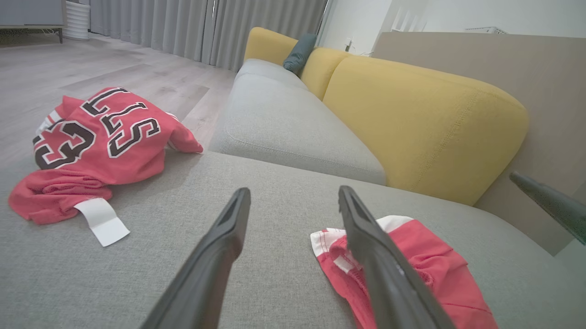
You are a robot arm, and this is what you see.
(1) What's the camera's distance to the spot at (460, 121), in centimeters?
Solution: It's about 60.8 centimeters away.
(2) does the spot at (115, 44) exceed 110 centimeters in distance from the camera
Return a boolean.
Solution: true
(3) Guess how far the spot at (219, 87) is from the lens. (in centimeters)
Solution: Depth: 237.4 centimeters.
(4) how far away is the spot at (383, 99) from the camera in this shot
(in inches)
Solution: I'd say 36.3 inches.
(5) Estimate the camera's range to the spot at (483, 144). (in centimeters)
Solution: Roughly 62.8 centimeters from the viewpoint.
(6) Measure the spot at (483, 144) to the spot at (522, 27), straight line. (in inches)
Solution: Looks like 33.9 inches.
